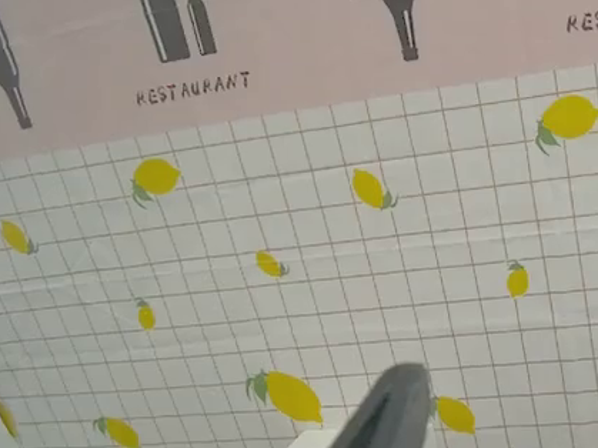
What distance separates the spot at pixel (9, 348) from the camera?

1339mm

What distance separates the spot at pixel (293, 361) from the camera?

1092mm

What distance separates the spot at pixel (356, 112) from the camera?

952mm

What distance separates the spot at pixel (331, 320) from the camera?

1043mm

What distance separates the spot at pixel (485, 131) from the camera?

874mm

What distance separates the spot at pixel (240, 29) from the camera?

997mm

